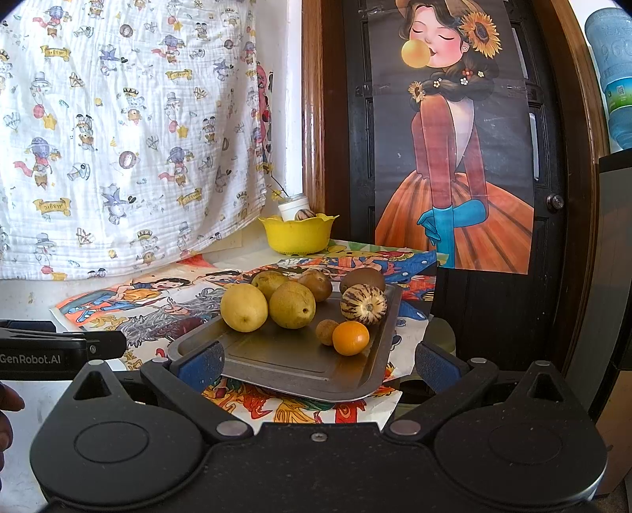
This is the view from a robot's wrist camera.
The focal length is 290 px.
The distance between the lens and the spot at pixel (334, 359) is 25.9 cm.
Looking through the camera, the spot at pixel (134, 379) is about 7.4 cm away.
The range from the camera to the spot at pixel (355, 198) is 105.5 cm.
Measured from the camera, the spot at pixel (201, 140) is 55.6 cm away.
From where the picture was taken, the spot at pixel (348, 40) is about 90.6 cm away.
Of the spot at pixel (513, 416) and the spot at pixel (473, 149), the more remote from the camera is the spot at pixel (473, 149).
